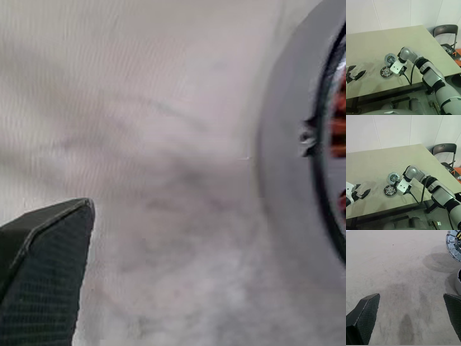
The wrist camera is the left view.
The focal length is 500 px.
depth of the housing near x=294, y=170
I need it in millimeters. Around 127 millimeters
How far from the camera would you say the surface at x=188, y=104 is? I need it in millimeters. Around 128 millimeters
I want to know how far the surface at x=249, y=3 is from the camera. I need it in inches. Around 5.1 inches
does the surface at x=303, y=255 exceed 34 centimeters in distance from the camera Nope
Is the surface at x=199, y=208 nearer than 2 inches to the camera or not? Nope
